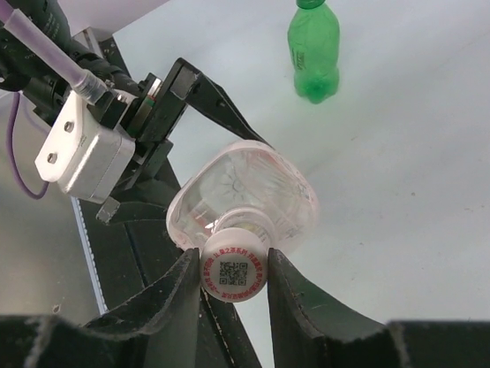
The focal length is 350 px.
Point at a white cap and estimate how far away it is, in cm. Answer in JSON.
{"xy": [235, 254], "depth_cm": 13.8}
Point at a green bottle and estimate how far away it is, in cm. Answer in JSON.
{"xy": [313, 35], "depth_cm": 38.8}
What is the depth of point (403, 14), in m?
0.510
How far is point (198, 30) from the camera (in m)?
0.615
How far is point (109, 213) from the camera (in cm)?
24.4
